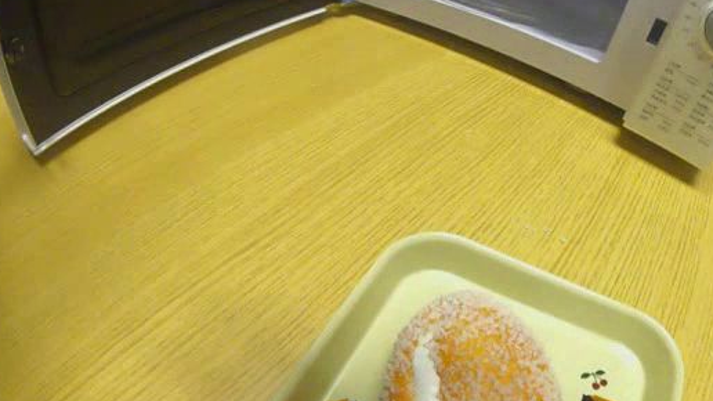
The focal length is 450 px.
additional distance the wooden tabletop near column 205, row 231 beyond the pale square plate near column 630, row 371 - 58 mm
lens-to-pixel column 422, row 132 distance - 277 mm
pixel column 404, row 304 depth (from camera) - 184 mm
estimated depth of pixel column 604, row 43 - 294 mm
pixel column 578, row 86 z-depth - 311 mm
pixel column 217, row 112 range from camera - 281 mm
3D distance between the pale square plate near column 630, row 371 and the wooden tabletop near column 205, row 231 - 211 mm
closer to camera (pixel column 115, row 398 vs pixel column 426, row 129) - Pixel column 115, row 398
